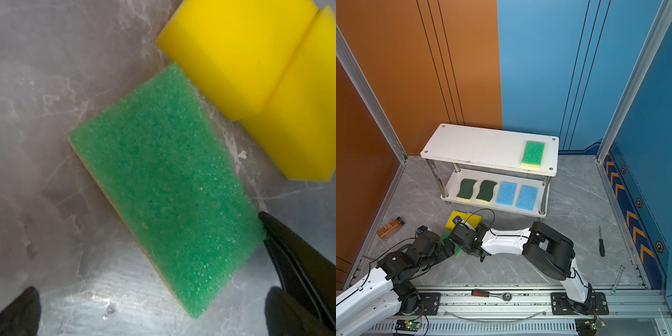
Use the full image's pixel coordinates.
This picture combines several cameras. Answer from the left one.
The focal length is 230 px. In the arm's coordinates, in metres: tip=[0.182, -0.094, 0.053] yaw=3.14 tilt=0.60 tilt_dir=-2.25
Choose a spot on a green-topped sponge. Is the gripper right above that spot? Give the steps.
Green-topped sponge: at (164, 187)
Spot straight below the gripper: (121, 262)
Gap right in the image ≈ 0.016 m
Gap up in the image ≈ 0.042 m
Image right, in the arm's axes = (cos(yaw), sin(yaw)) = (cos(3.14), sin(3.14)) = (-1.000, 0.002)
Image up, in the arm's axes = (-sin(yaw), cos(yaw)) = (-0.002, -1.000)
Move = gap right · image right + gap up · image up = 0.016 · (-1.000, 0.002) + 0.042 · (-0.002, -1.000) = (-0.016, -0.042) m
New position = tip + move = (0.182, -0.094) + (-0.016, -0.042) = (0.166, -0.136) m
Distance to move = √((-0.016)² + (-0.042)²) = 0.045 m
Lined up (within 0.02 m)? 0.045 ≥ 0.02, so no
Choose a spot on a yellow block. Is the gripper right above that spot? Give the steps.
Yellow block: at (232, 36)
Spot straight below the gripper: (121, 262)
Gap right in the image ≈ 0.057 m
Gap up in the image ≈ 0.120 m
Image right, in the arm's axes = (cos(yaw), sin(yaw)) = (cos(3.14), sin(3.14)) = (-1.000, 0.002)
Image up, in the arm's axes = (-sin(yaw), cos(yaw)) = (-0.002, -1.000)
Move = gap right · image right + gap up · image up = 0.057 · (-1.000, 0.002) + 0.120 · (-0.002, -1.000) = (-0.057, -0.120) m
New position = tip + move = (0.182, -0.094) + (-0.057, -0.120) = (0.125, -0.214) m
Distance to move = √((-0.057)² + (-0.120)²) = 0.133 m
Lined up (within 0.02 m)? 0.133 ≥ 0.02, so no
